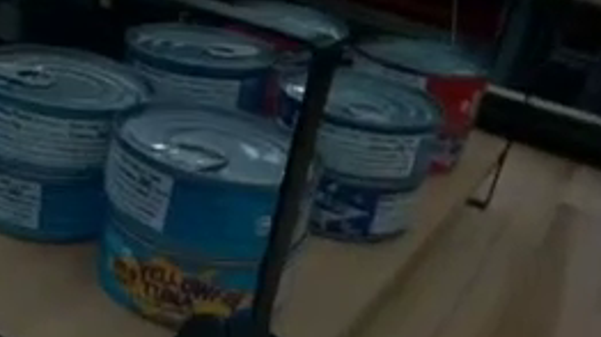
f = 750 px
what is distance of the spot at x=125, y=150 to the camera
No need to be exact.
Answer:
278 millimetres
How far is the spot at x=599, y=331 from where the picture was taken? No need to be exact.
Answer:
446 millimetres
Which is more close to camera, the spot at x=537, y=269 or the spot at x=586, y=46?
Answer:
the spot at x=537, y=269
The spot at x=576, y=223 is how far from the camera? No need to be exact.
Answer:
587 millimetres
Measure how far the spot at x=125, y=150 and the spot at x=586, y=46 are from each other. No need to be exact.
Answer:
2923 millimetres
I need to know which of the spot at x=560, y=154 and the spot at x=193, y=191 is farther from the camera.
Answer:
the spot at x=560, y=154
